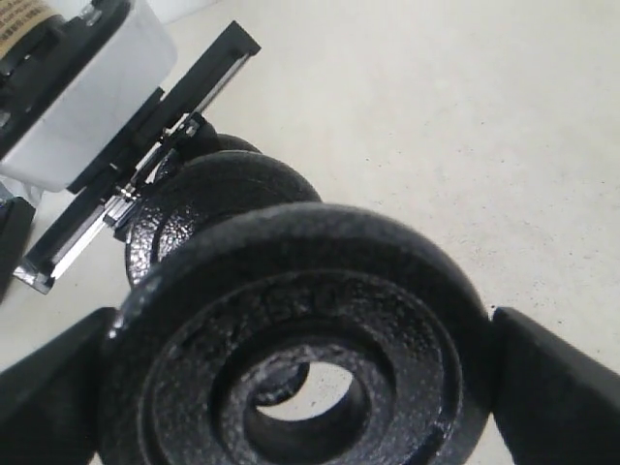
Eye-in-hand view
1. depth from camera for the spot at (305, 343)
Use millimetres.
101
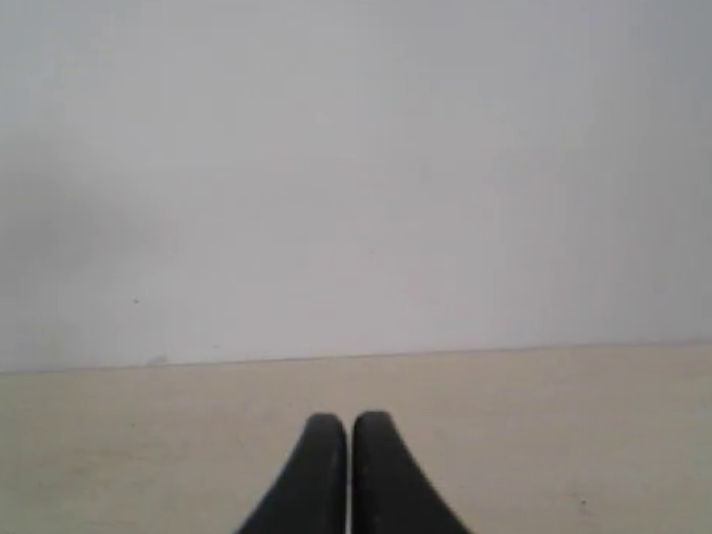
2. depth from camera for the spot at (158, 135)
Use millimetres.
631
